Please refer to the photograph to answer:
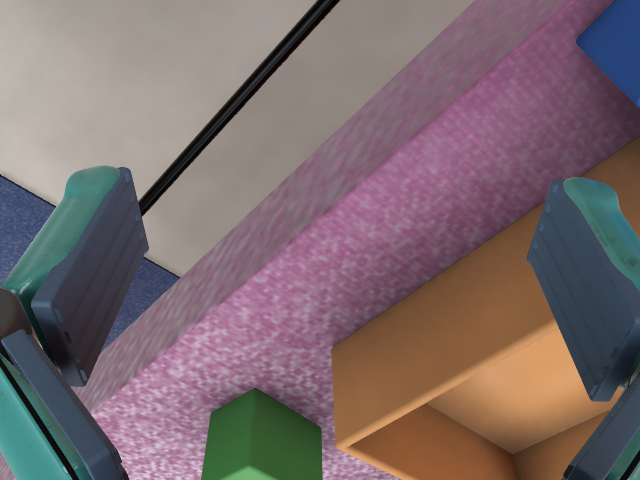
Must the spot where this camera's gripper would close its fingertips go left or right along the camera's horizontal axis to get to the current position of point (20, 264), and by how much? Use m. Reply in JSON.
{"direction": "left", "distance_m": 0.060}

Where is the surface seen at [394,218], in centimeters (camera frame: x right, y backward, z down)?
(3.3, -24.8, -1.0)

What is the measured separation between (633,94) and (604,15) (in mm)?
43

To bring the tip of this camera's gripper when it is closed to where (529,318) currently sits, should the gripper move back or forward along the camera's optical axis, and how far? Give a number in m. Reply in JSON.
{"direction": "forward", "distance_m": 0.078}

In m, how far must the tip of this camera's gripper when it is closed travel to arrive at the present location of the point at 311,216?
0.117

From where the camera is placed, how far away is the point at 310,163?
287 mm

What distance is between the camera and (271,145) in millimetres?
1160

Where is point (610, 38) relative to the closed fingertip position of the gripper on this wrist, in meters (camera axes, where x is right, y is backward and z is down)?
(0.090, -0.045, -0.059)

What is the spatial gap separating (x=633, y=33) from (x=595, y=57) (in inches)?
0.51

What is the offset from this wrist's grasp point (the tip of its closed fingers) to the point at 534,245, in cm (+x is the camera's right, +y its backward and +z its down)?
(4.8, -0.1, 0.8)

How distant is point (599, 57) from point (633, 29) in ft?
0.039

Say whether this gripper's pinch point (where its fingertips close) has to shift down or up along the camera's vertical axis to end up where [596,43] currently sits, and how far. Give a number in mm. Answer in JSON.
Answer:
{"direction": "up", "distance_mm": 59}

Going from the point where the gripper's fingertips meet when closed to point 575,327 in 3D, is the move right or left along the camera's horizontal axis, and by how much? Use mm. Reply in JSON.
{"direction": "right", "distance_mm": 49}

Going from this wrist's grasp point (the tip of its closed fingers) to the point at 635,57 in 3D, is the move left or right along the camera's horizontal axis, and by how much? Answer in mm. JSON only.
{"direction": "right", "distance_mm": 90}

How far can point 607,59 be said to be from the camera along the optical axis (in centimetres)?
17.8

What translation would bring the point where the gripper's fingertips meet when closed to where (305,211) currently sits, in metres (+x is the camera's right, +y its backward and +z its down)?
(-0.011, -0.125, -0.007)

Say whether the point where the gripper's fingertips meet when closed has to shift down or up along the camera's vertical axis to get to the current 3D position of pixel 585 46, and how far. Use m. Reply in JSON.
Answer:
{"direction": "up", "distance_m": 0.059}

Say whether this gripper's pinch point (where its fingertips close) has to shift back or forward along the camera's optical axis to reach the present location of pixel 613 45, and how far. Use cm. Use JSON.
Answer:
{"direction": "forward", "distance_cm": 4.2}

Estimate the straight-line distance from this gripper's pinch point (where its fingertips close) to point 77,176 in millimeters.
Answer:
60

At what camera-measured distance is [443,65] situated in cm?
23.4
